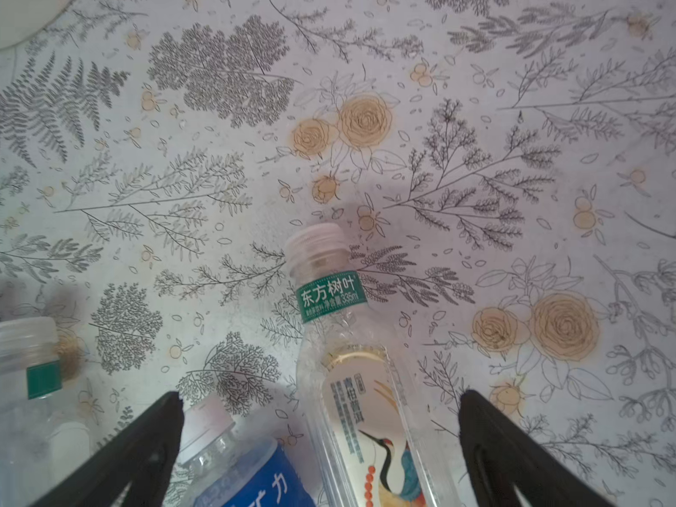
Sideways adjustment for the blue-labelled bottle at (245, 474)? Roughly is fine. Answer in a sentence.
The left/right gap between the gripper fingers and the blue-labelled bottle at (245, 474) measures 4 cm left.
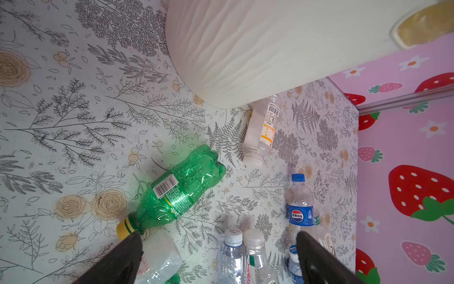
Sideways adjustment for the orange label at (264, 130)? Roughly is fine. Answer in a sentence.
The left/right gap between the gripper fingers and the orange label at (264, 130) measures 9 cm right.
